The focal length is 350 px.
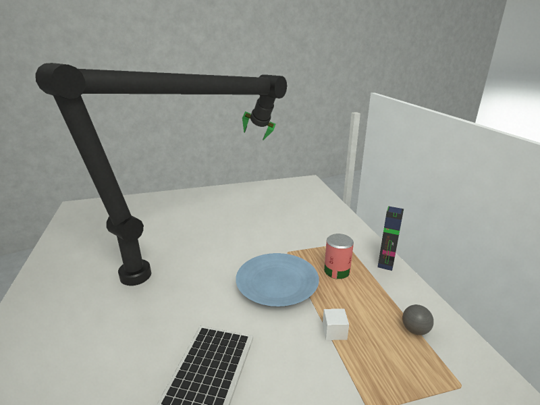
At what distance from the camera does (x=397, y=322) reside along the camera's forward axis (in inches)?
32.87

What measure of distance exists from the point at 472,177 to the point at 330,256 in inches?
21.02

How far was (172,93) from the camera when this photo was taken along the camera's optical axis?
86.2 centimetres

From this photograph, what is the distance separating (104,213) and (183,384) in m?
0.874

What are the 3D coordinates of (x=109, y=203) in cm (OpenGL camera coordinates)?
(-39.2, -0.2, -85.3)

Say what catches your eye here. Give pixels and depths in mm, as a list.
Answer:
- can [338, 256]: 943 mm
- ball [418, 319]: 770 mm
- plate [277, 279]: 975 mm
- box [390, 237]: 978 mm

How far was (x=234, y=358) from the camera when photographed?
729 mm

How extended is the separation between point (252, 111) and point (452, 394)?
930 mm

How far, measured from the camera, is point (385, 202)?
1.583m

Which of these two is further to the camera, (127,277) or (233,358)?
(127,277)

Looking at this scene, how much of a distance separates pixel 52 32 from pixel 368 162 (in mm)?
2169

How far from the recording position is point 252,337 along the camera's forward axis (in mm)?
785

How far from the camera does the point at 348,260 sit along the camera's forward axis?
958 mm

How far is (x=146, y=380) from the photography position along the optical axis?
2.309 feet

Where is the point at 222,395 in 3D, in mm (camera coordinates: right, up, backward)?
(-90, -363, -656)

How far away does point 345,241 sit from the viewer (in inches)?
37.63

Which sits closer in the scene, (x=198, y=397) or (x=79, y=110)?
(x=198, y=397)

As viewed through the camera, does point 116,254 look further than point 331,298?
Yes
